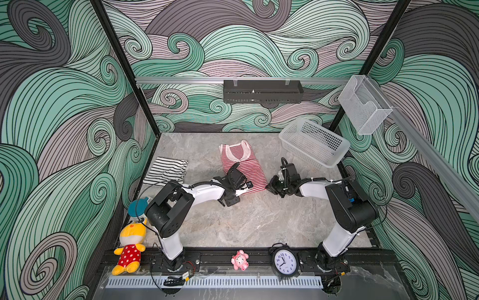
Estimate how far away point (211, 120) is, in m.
1.20
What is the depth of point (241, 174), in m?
0.75
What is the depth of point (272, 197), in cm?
93.7
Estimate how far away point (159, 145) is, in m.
1.16
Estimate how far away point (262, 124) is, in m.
1.23
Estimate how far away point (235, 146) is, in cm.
115.5
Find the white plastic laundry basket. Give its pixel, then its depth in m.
(318, 144), 1.158 m
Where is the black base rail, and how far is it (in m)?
(194, 260), 0.748 m
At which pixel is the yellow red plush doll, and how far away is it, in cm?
(136, 229), 76.3 cm
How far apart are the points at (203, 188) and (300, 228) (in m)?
0.54
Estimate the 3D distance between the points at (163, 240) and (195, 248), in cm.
31.7
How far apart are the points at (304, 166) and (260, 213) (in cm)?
39.7
